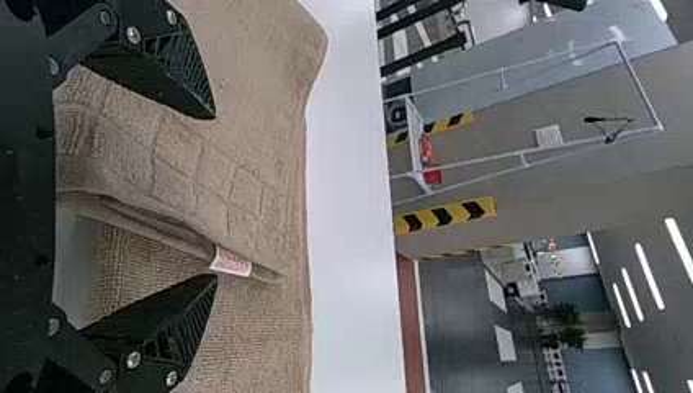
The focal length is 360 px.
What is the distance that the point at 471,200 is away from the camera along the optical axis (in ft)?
6.848

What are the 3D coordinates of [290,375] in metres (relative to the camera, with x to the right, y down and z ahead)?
(-0.045, 0.131, 0.255)

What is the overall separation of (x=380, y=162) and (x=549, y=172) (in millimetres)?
1730

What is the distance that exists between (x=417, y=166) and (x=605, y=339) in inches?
498.20

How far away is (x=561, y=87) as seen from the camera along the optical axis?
205.6 cm

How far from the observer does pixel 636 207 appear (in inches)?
80.25

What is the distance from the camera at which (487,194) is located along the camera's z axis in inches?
80.66

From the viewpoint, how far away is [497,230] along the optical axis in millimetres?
2303

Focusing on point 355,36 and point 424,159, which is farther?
point 424,159

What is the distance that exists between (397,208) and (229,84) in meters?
2.067

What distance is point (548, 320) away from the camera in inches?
453.06

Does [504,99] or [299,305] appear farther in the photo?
[504,99]

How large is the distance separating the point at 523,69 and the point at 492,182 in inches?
29.72

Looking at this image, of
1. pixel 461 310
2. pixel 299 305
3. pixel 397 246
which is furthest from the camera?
pixel 461 310

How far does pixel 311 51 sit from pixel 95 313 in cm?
28.0

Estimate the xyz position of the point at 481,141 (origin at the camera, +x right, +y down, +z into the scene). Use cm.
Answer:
(80.2, -33.0, 219.4)

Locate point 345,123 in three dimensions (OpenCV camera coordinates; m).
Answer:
(-0.008, -0.093, 0.464)

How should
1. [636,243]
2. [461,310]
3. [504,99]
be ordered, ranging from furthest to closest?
[636,243] → [461,310] → [504,99]

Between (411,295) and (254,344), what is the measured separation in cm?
278.3

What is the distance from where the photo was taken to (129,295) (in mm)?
178

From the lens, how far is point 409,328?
2685 millimetres

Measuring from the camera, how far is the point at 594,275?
10.995m

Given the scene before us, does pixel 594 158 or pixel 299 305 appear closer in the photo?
pixel 299 305
